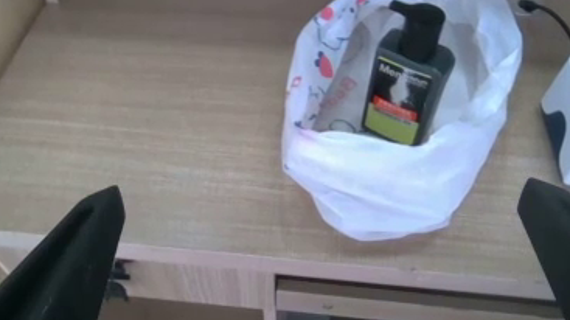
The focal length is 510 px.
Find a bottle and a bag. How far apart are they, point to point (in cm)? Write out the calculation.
Bottle: pixel (415, 62), depth ≈ 42.8 cm
Bag: pixel (387, 188), depth ≈ 40.2 cm
Gap in the image plane ≈ 11.1 cm
Depth gap = 42.8 - 40.2 = 2.6 cm
Total distance = √(gap in the image plane² + depth gap²) = √(11.1² + 2.6²) = 11.4 cm
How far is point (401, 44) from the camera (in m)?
0.43
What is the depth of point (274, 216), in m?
0.46
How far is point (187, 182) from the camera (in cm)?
47.9
